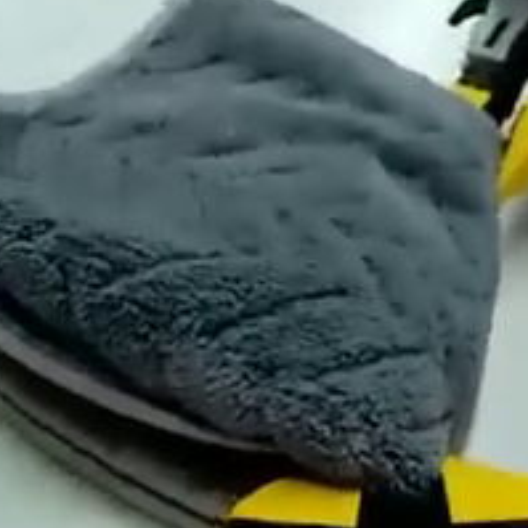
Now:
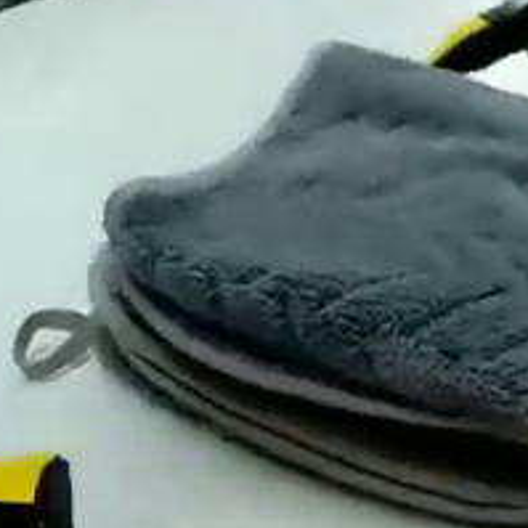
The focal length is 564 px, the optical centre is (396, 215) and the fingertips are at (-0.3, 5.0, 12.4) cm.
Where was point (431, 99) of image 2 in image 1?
[313, 56]
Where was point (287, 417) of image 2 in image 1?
[70, 418]
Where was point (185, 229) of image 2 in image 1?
out of view
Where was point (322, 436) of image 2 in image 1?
[110, 447]
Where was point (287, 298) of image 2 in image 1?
[69, 266]
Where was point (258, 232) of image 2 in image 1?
[70, 177]
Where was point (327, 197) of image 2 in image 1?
[164, 148]
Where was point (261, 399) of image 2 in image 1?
[41, 390]
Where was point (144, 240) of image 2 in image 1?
out of view
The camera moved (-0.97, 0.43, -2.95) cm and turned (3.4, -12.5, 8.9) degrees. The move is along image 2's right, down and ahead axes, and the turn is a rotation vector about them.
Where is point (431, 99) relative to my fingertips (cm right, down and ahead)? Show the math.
Same point in image 1: (313, 56)
Lens distortion: too large to triangulate
Estimated depth ≈ 23.8 cm
Right of the camera = (x - centre x) · depth / focal length = (431 - 396) · 23.8 / 564 = 1.5 cm
Down from the camera = (y - centre y) · depth / focal length = (99 - 215) · 23.8 / 564 = -4.9 cm
Offset = (right, down, depth) - fingertips = (1.5, -4.9, 23.8) - (-0.3, 5.0, 12.4) = (1.8, -9.9, 11.4) cm
Between the fingers? no
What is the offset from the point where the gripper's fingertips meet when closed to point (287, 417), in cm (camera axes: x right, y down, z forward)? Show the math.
Same point in image 1: (70, 418)
Lens distortion: too large to triangulate
Estimated depth ≈ 14.9 cm
Right of the camera ≈ -3.0 cm
Down from the camera ≈ 5.7 cm
Offset = (right, down, depth) - fingertips = (-3.0, 5.7, 14.9) - (-0.3, 5.0, 12.4) = (-2.7, 0.7, 2.5) cm
Between the fingers? no
